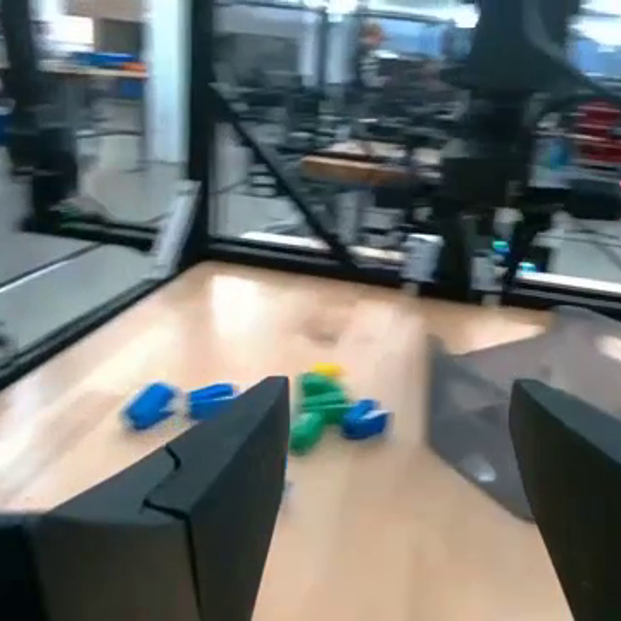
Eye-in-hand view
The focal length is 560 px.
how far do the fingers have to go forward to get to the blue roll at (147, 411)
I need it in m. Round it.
0.26m
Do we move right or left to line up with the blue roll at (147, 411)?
left
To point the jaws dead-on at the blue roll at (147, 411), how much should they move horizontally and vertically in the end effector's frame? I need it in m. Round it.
0.16m to the left; 0.15m down
